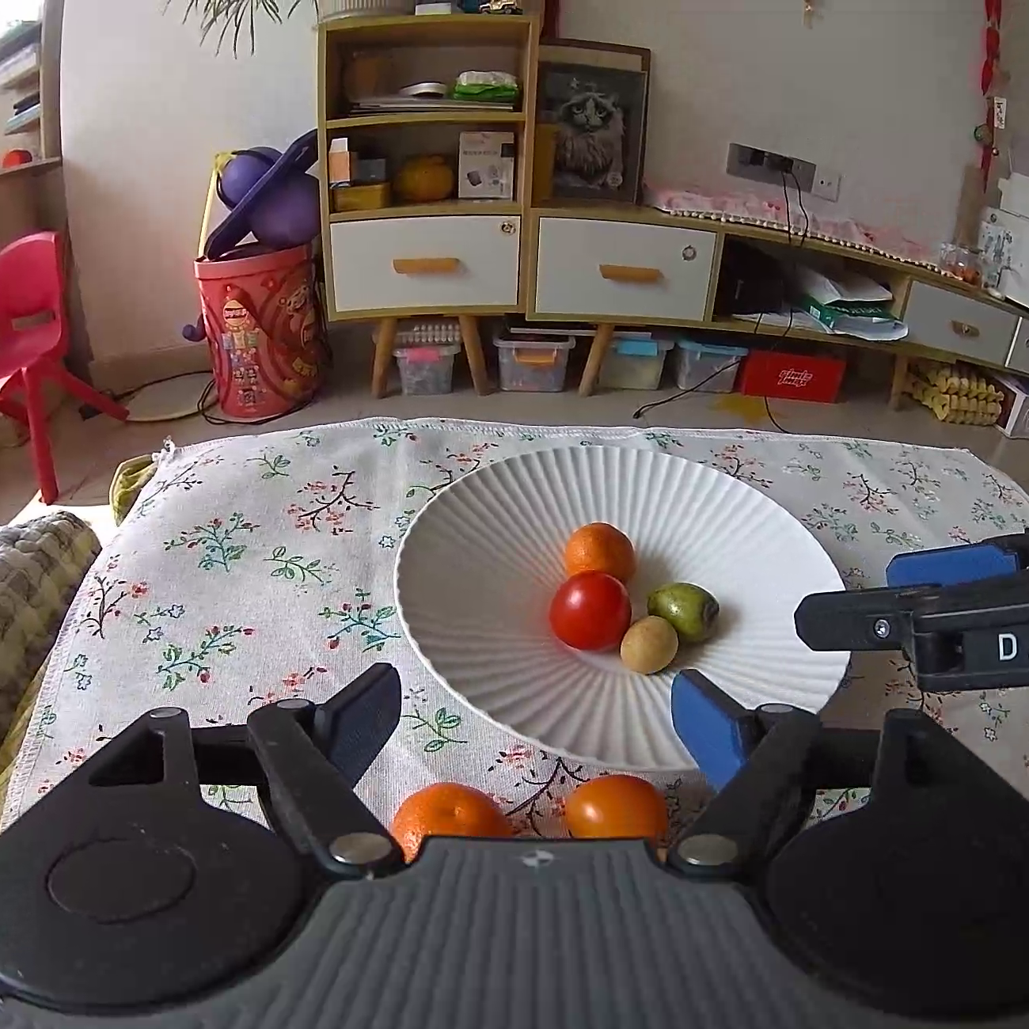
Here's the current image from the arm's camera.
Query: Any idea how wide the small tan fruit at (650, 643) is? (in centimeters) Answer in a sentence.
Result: The true width of the small tan fruit at (650, 643) is 2.7 centimeters.
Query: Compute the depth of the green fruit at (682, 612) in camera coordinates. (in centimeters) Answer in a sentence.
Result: From where the picture was taken, the green fruit at (682, 612) is about 25.9 centimeters away.
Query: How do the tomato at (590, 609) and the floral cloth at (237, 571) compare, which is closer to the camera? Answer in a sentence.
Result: In this photo, of the tomato at (590, 609) and the floral cloth at (237, 571), the one closer to the camera is the tomato.
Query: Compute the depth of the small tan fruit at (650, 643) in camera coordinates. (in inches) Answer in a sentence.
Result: The camera sees the small tan fruit at (650, 643) at a depth of 9.7 inches.
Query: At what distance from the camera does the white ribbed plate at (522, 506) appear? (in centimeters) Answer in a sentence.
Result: Measured from the camera, the white ribbed plate at (522, 506) is 31.2 centimeters away.
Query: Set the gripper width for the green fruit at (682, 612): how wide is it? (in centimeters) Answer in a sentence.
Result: For the green fruit at (682, 612), the width is 3.1 centimeters.
